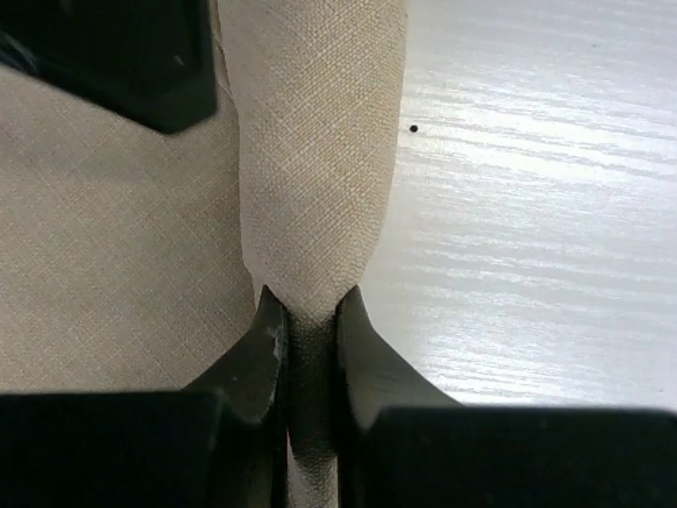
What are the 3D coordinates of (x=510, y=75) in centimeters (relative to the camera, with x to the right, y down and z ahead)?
(5.0, -5.2, 15.5)

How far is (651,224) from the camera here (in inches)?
6.25

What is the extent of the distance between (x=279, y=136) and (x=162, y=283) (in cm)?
6.5

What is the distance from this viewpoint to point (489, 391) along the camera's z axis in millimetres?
164

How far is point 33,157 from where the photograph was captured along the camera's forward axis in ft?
0.521

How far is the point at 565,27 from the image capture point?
0.154 metres

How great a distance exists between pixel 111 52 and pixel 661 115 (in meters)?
0.150

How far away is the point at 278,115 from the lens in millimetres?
126

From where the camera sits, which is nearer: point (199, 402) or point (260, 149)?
point (199, 402)

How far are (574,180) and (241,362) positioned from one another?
0.375 ft

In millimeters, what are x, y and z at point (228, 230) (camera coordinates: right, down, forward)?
(-33, -7, 160)

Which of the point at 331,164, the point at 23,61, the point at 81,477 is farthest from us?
the point at 331,164

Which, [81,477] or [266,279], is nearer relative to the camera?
[81,477]

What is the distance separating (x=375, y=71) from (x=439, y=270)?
0.203 ft

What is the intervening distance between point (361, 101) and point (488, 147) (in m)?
0.048

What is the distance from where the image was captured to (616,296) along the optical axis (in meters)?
0.161

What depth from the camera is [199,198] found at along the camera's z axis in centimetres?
15.9

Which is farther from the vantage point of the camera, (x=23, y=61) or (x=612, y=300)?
(x=612, y=300)

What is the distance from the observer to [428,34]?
0.154 meters

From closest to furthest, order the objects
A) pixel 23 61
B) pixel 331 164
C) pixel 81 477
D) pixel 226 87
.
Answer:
pixel 81 477 < pixel 23 61 < pixel 331 164 < pixel 226 87

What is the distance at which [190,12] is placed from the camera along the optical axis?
0.084m

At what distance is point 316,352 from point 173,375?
62mm

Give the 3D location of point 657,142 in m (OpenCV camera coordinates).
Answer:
(0.093, -0.033, 0.156)
